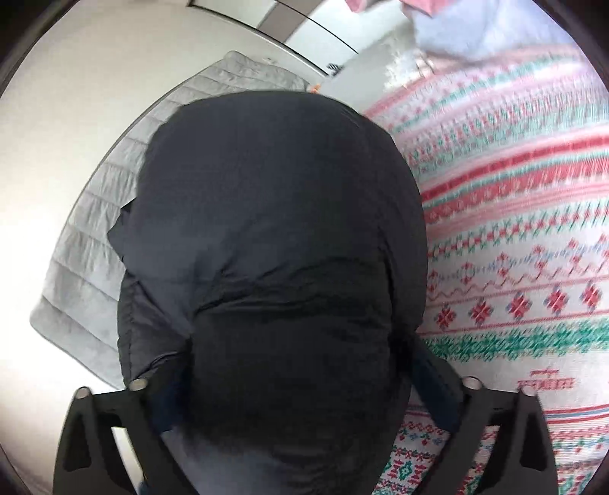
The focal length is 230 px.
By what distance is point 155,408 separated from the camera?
0.056 metres

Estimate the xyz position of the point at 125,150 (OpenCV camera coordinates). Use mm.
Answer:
(-687, -431, 613)

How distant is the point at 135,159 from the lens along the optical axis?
2.071ft

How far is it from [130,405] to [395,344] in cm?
11.5

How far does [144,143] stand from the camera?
2.139 feet

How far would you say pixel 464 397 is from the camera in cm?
5.9

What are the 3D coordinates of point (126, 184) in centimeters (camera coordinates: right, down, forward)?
(-63.0, -28.0, 60.8)

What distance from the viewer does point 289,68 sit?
1.029 meters

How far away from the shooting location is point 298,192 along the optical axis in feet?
0.329

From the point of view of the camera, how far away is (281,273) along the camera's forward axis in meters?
0.098

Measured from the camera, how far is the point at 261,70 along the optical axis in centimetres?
94.6

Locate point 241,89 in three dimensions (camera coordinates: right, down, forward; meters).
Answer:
(-0.309, -0.847, 0.870)

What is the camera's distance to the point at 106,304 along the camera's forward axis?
529 mm
